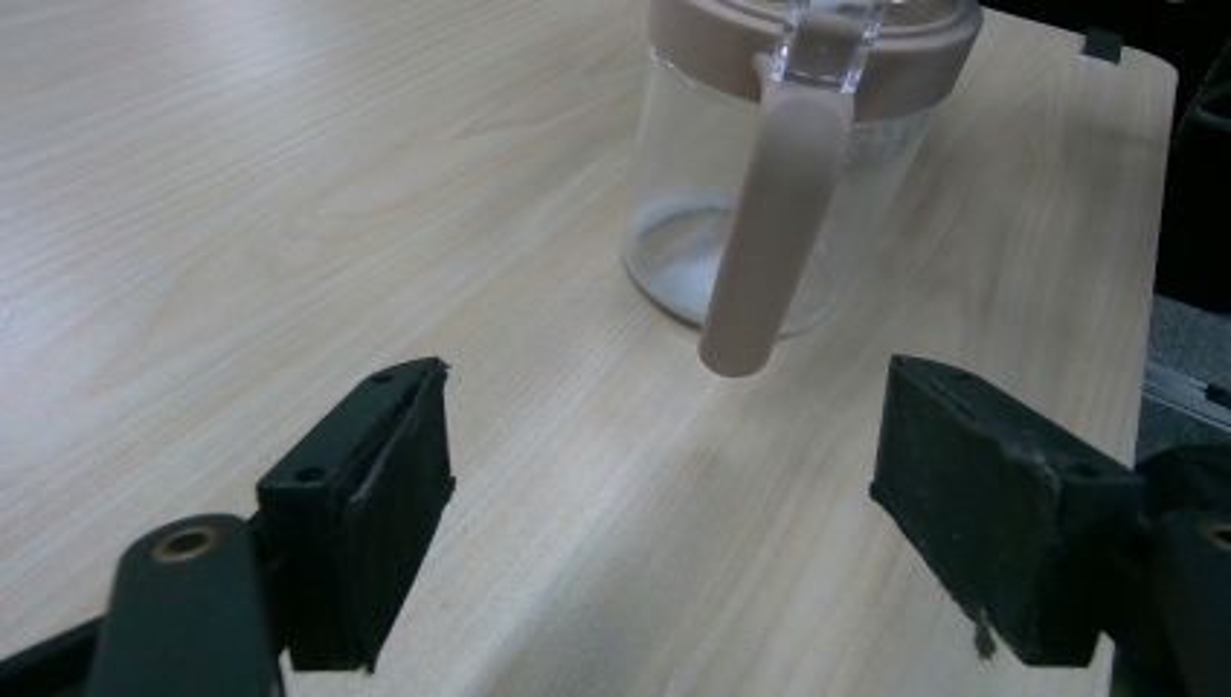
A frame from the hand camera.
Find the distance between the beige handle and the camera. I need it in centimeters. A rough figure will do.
12
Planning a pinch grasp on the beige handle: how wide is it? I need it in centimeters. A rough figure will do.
2
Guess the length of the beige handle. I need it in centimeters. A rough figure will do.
7
